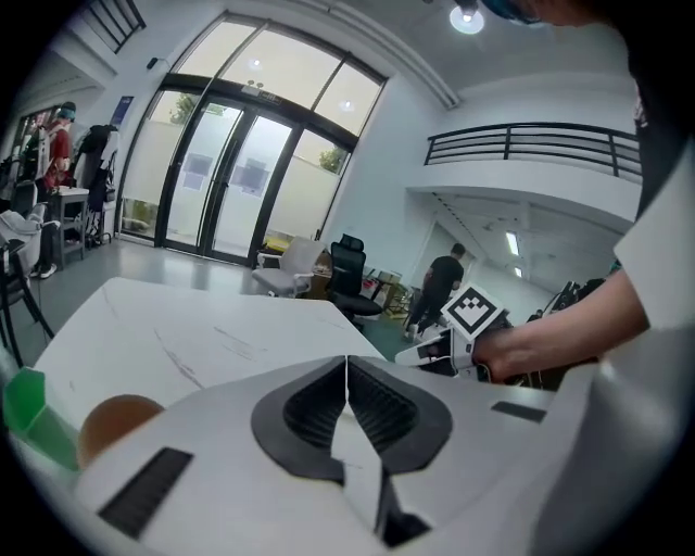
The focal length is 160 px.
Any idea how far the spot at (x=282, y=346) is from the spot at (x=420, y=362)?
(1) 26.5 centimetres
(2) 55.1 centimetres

1

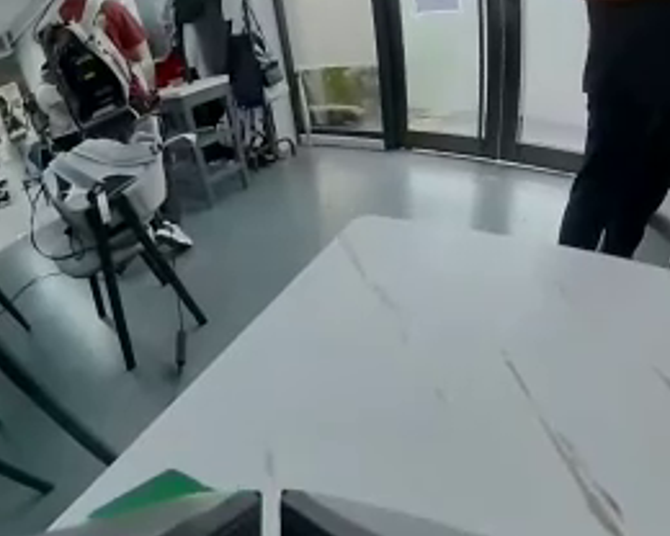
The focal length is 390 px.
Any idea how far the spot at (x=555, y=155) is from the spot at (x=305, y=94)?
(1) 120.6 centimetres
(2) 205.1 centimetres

2

